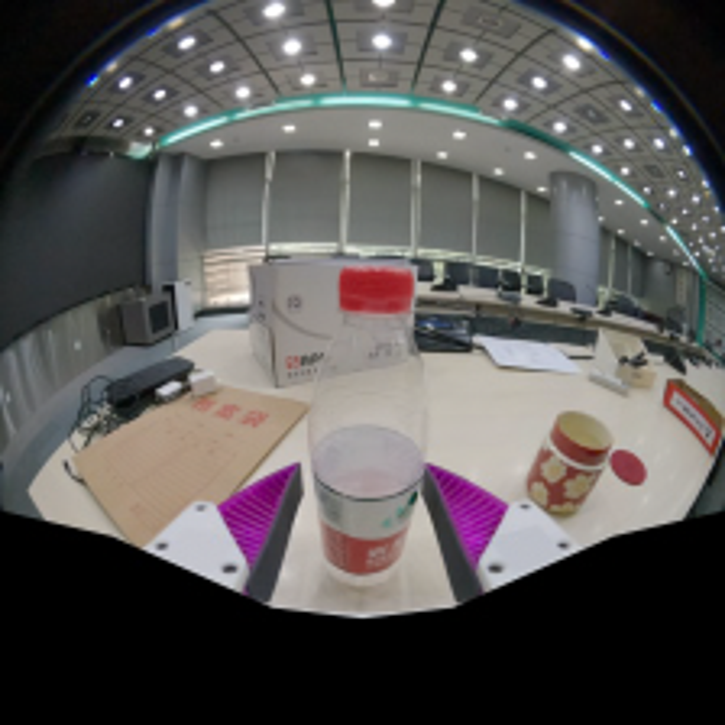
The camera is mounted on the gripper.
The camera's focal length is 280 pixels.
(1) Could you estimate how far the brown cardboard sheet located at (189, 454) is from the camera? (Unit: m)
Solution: 0.295 m
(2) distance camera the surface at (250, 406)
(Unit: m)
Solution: 0.421 m
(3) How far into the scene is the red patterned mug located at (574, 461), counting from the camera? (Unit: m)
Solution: 0.201 m
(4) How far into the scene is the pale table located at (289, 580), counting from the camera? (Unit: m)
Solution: 0.169 m
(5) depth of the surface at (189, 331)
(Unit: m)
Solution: 3.484 m
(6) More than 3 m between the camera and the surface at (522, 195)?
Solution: yes
